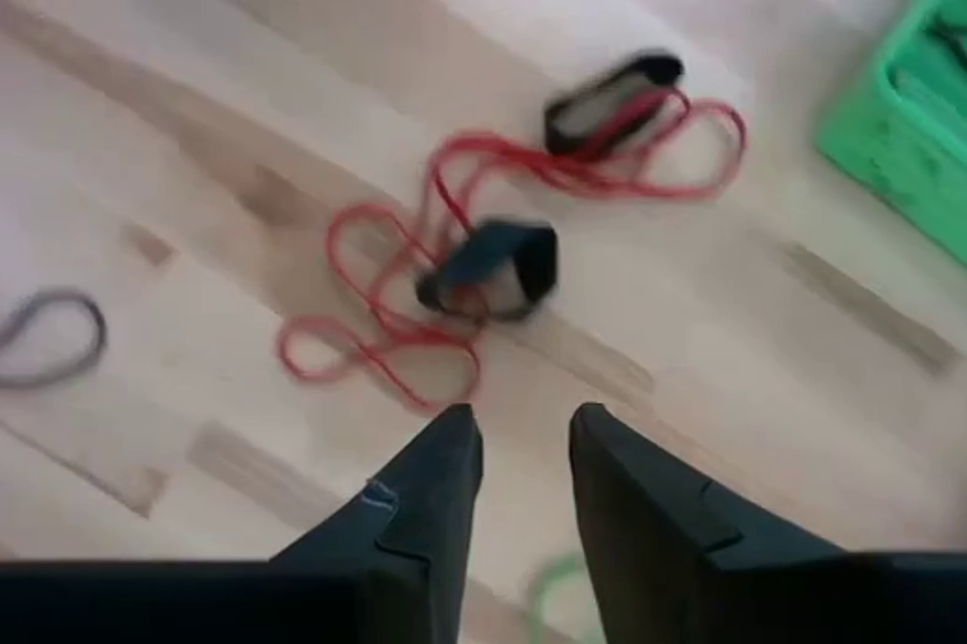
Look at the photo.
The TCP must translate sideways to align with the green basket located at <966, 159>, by 141 millimeters to the right.
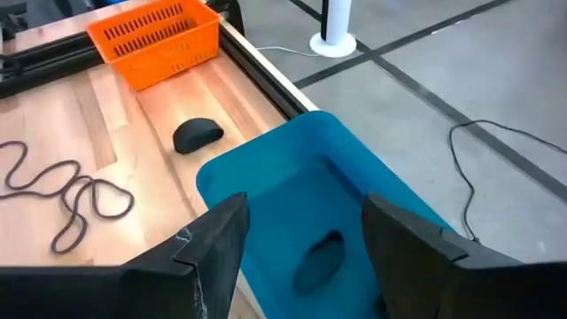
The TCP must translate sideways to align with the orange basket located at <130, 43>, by 233 millimeters to the left.
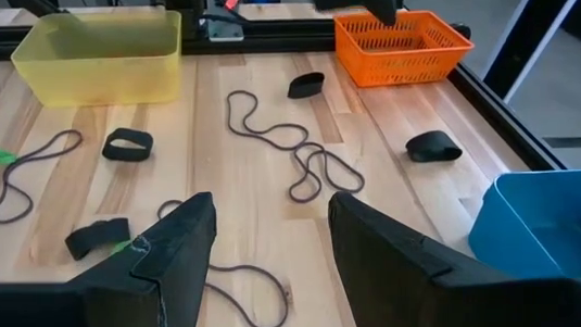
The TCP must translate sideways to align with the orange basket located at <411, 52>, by 194 millimeters to the right.
